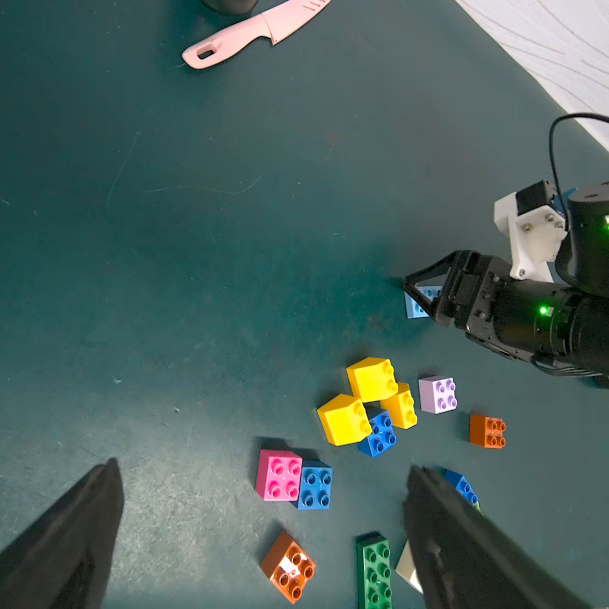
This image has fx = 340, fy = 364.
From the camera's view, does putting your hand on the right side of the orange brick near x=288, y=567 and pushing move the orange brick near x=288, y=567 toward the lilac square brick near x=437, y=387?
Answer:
No
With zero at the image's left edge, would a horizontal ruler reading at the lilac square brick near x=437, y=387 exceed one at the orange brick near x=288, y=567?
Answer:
Yes
